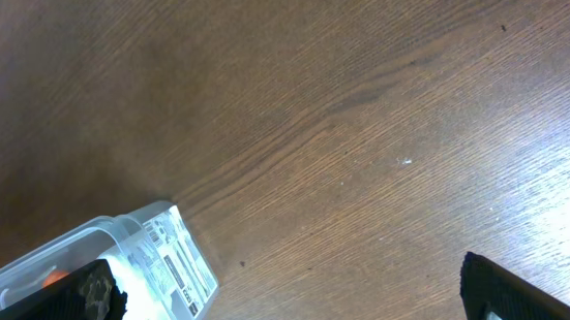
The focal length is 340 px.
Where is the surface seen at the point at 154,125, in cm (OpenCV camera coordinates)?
(-12.8, -3.4, 32.6)

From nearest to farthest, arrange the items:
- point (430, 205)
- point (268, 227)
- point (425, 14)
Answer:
point (425, 14) → point (430, 205) → point (268, 227)

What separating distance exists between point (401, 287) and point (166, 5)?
13.26 inches

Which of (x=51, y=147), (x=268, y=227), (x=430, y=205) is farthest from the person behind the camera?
(x=51, y=147)

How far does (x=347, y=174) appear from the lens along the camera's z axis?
0.299 metres

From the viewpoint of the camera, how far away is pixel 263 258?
328mm

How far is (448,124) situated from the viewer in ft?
0.907

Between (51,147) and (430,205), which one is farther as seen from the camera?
(51,147)

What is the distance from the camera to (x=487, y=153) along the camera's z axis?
0.275 metres

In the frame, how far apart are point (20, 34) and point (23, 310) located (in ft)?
1.282

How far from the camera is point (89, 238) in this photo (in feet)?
0.850

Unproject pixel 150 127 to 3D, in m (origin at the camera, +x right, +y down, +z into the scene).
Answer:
(-0.133, -0.032, 0.328)

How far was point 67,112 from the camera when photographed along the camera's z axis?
0.343 meters

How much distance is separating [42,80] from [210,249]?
0.825 ft

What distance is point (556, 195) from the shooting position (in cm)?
27.1

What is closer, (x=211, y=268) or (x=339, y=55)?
(x=339, y=55)

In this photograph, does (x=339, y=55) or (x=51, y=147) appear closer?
(x=339, y=55)

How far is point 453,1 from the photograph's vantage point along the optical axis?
0.856ft

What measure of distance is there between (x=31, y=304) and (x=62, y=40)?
351 mm

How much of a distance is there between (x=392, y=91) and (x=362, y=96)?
2.4cm

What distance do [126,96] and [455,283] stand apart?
0.326m

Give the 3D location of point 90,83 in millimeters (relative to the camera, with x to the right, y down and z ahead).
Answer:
(-198, -78, 332)

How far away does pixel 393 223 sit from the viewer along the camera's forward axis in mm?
298
